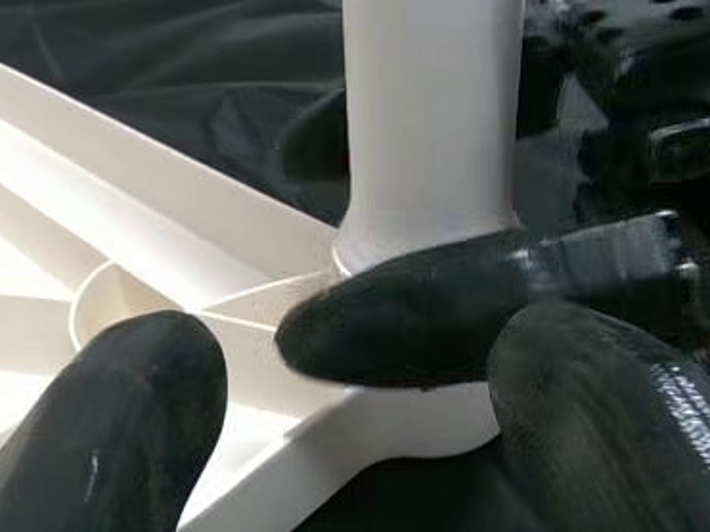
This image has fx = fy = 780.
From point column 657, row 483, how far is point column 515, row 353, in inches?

1.3 inches

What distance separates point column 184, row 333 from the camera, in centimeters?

9.3 centimeters

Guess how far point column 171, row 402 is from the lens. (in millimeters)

81 millimeters

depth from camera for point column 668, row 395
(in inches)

2.8 inches

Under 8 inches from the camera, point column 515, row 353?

yes

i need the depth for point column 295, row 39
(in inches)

15.2 inches

